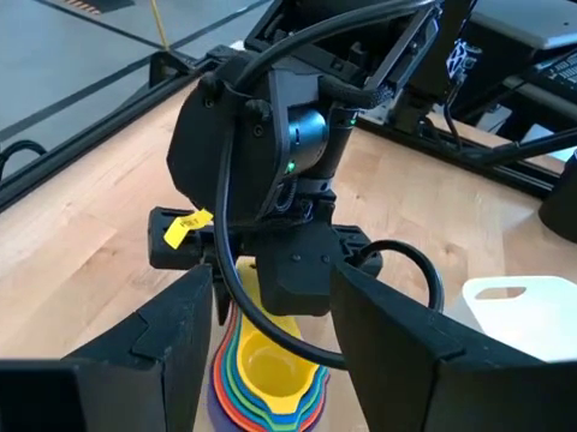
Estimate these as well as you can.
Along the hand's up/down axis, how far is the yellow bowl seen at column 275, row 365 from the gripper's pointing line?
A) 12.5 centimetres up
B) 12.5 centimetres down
B
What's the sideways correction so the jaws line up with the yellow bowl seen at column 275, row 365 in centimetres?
1.6 centimetres right.
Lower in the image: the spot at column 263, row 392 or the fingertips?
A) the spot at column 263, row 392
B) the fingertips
A
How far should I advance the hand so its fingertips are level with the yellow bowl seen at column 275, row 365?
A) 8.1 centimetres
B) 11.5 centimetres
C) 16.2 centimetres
B
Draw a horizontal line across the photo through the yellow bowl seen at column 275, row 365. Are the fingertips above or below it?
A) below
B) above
B
